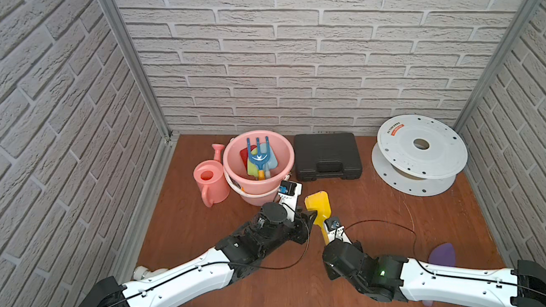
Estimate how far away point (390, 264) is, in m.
0.60
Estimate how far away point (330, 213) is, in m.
0.84
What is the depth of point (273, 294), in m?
0.84
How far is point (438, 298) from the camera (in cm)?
52.2
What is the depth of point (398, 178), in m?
1.09
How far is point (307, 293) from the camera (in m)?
0.84
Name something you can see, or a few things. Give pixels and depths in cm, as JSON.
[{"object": "blue rake yellow handle", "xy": [260, 162], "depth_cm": 99.1}, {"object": "red shovel wooden handle", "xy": [244, 158], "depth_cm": 100.0}, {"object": "green trowel wooden handle", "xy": [252, 168], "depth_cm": 100.0}, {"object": "pink watering can", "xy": [215, 188], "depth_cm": 94.5}, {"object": "white empty filament spool", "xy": [421, 155], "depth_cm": 103.8}, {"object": "black plastic tool case", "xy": [337, 155], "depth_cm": 109.9}]
